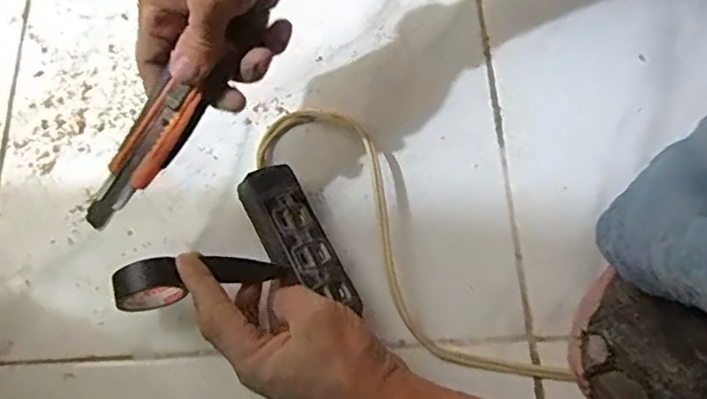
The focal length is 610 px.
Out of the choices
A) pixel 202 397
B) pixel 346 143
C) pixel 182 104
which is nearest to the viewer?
pixel 182 104

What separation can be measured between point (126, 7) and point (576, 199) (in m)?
0.419

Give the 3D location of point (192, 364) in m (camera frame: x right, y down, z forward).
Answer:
(-0.116, 0.118, 0.435)

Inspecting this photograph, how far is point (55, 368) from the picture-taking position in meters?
0.430

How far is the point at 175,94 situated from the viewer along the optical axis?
379 millimetres

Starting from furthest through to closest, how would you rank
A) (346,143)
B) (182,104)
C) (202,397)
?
1. (346,143)
2. (202,397)
3. (182,104)

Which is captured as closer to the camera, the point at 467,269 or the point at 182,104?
the point at 182,104

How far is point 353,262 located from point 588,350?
174mm

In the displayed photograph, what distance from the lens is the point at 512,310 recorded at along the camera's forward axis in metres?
0.444

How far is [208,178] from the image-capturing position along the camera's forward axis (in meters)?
0.484

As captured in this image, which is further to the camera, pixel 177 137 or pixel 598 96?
pixel 598 96

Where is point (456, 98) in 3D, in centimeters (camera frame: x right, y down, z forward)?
(8.6, -8.4, 50.6)

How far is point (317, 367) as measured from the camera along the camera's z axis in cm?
34.3

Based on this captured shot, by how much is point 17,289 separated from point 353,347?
27.4 cm

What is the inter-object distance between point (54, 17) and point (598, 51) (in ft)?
1.573

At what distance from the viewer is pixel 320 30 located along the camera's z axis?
0.532 meters

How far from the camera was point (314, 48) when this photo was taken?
525mm

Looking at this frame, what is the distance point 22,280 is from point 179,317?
12.5 centimetres

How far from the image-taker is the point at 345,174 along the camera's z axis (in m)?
0.481

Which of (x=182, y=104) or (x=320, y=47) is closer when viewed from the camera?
(x=182, y=104)

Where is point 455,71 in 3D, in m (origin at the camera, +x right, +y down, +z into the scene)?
(0.086, -0.108, 0.515)

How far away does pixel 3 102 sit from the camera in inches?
19.96

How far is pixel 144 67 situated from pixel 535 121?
0.305 m
